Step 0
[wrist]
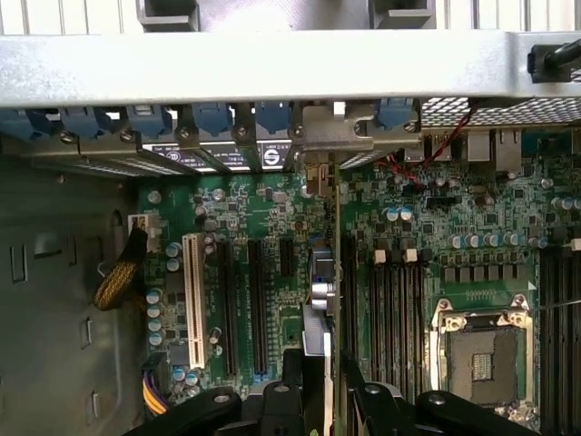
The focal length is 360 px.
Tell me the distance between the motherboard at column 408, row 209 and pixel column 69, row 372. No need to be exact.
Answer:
approximately 0.21 m
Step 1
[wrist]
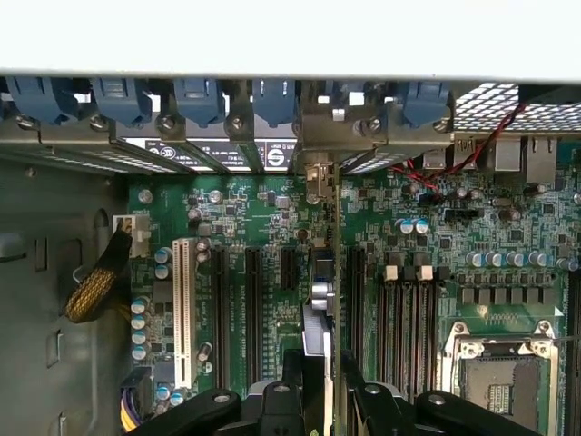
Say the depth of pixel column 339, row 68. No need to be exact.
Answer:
approximately 0.06 m
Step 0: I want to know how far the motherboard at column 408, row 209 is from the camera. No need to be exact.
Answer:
approximately 0.24 m
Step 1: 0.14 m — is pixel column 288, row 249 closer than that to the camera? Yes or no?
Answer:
no
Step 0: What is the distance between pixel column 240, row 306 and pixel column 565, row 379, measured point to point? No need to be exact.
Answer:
approximately 0.24 m
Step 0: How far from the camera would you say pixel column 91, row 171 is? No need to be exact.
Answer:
approximately 0.17 m
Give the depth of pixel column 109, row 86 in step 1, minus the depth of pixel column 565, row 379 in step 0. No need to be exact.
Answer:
-0.17 m
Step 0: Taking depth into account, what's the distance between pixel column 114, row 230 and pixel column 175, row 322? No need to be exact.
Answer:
approximately 0.07 m
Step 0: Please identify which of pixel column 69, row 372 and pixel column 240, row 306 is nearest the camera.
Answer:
pixel column 69, row 372
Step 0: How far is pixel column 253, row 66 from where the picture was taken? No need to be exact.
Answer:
approximately 0.09 m
